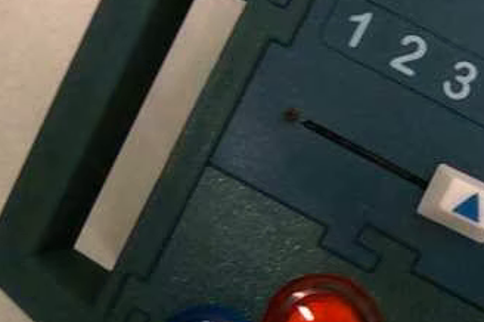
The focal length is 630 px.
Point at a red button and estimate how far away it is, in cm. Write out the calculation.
Pixel: (322, 307)
Edge pixels: (267, 308), (379, 319)
Size in pixels = √((379 - 267)² + (319 - 308)²) = 113 px
True size ≈ 3.0 cm
Depth = focal length × true size / size in pixels = 630 × 3.0 / 113 = 16.7 cm
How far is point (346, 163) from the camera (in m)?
0.169
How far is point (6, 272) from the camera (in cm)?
18.2
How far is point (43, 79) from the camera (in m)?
0.265
